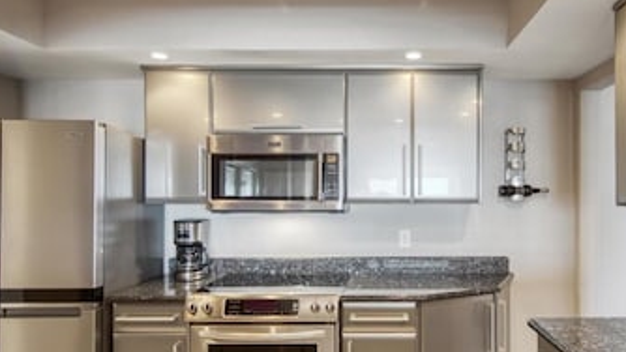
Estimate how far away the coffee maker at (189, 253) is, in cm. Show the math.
Endpoints: (190, 218), (192, 281)
Physical span ≈ 40.1 cm
Span in pixels = √((192 - 190)² + (281 - 218)²) = 63 px
Focal length ≈ 500 px
Depth = focal length × physical span / span in pixels = 500 × 40.1 / 63 = 318.3 cm
